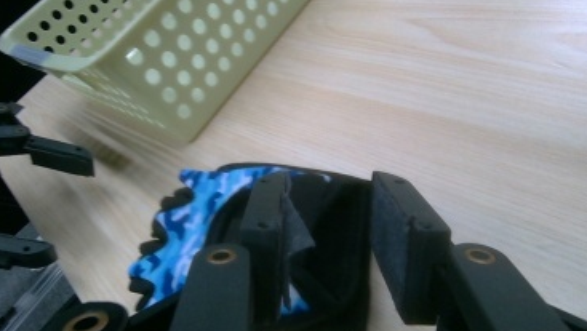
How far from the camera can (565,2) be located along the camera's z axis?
189 millimetres

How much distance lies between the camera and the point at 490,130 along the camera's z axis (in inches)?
6.48

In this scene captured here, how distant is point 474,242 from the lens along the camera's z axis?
0.459 feet

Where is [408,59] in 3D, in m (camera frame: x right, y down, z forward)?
(0.070, -0.064, 0.212)

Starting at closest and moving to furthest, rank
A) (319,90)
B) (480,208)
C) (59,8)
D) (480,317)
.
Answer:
(480,317)
(480,208)
(319,90)
(59,8)

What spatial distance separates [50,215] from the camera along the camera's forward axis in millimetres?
274

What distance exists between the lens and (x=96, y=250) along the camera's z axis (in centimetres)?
22.8

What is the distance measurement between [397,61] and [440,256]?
16.9 cm

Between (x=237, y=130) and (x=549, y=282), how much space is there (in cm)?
18.7

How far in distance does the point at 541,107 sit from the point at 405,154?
0.211 ft

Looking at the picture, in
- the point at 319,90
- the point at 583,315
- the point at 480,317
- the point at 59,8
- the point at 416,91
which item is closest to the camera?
the point at 480,317

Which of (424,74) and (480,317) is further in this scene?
(424,74)

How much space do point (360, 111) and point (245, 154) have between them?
0.250 ft

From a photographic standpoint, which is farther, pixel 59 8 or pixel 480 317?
pixel 59 8

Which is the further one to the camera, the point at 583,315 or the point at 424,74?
the point at 424,74

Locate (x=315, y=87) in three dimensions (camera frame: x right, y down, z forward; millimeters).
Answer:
(15, -52, 231)

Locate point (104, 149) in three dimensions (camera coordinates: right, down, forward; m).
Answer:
(-0.159, -0.013, 0.294)

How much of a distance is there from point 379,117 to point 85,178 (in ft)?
0.77

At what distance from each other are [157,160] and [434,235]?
0.741ft

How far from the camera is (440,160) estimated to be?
0.545ft

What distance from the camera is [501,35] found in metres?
0.19

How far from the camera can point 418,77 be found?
0.20 metres

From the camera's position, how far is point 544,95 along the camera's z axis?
0.16m
